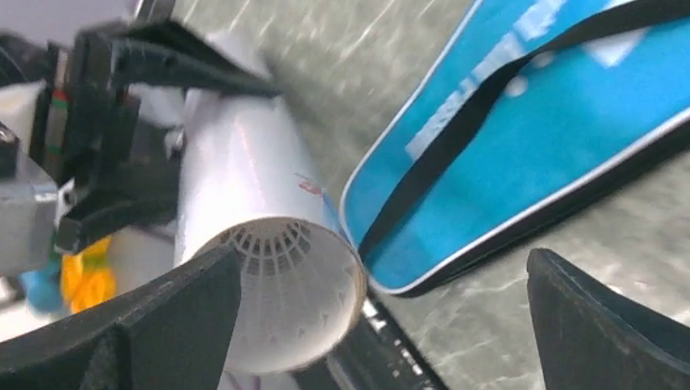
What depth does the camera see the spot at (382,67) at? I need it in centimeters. Close to 43.5 cm.
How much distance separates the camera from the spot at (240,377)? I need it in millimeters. It's about 568 mm away.
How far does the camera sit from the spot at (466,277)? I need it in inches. Maybe 14.8 in.
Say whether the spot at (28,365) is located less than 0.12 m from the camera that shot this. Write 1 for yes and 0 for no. 1
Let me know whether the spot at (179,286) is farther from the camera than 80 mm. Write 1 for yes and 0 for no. 1
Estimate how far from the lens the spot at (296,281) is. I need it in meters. Around 0.221 m.
